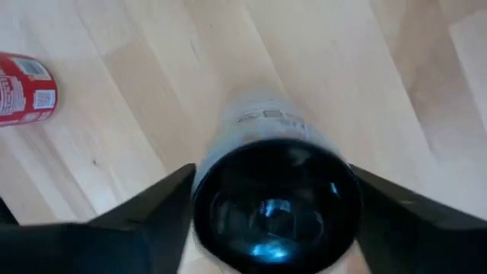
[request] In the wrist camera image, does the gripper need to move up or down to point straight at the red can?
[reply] up
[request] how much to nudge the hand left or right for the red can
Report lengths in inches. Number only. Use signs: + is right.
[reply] -7.5
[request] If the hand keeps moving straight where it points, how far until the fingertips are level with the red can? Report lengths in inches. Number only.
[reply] 4.4
